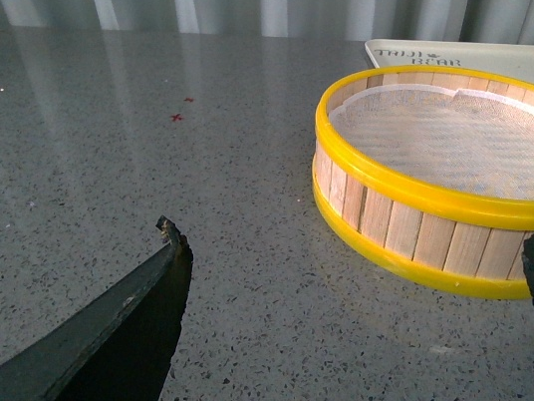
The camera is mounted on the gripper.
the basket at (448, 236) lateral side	right
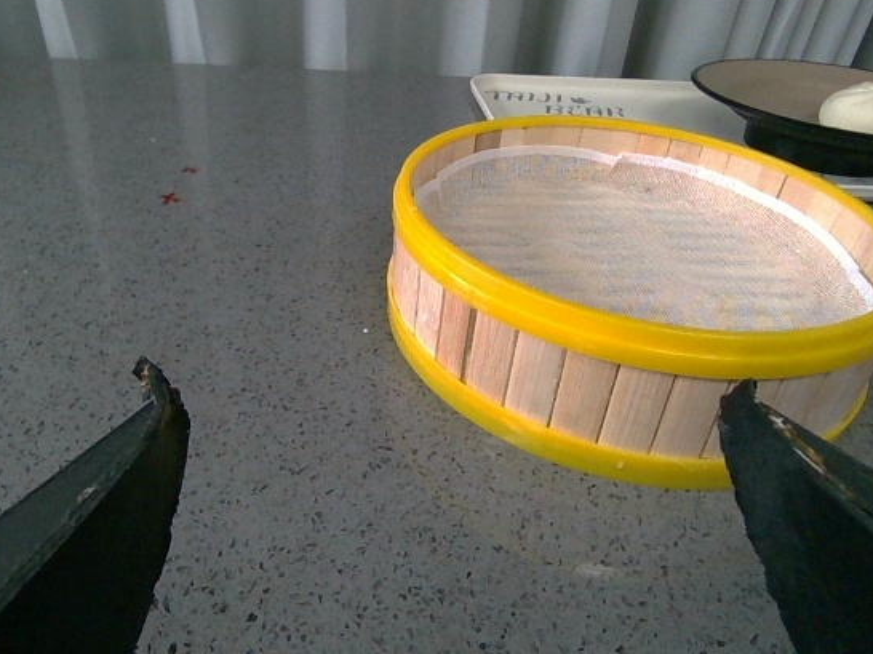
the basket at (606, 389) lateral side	right
